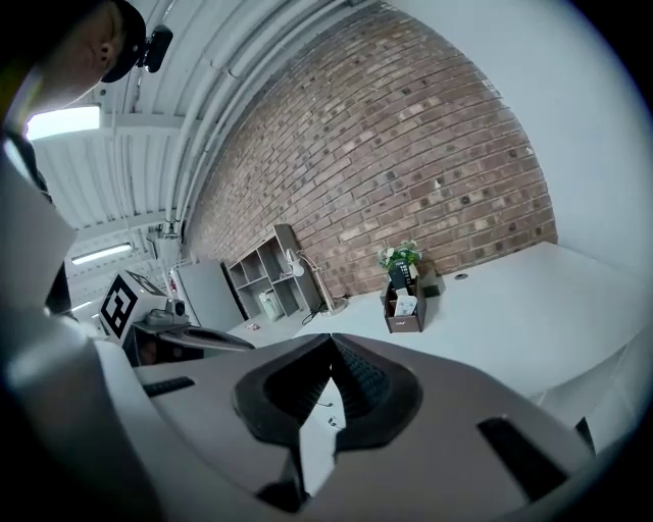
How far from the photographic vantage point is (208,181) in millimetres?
1527

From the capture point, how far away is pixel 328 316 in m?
0.775

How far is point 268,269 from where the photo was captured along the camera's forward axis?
1070 millimetres

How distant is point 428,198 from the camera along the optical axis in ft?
1.938

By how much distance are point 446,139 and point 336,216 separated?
25.91 inches

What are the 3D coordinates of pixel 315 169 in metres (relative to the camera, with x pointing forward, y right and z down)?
(0.817, -0.084, -0.520)

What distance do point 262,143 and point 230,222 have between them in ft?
2.866

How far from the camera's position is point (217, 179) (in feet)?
4.574

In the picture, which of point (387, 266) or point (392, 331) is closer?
point (392, 331)

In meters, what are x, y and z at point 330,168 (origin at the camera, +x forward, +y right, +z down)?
(0.774, -0.001, -0.498)

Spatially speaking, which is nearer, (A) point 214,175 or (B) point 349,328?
(B) point 349,328

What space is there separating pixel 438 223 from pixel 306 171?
76.4 cm

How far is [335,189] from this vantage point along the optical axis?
0.795m

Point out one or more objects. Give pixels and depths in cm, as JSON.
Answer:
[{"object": "container", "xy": [404, 312], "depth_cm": 40.1}]

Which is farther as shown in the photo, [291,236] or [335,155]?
[291,236]

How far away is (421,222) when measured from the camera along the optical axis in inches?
24.89

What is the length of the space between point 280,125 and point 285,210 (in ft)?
2.010

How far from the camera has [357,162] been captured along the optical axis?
27.39 inches
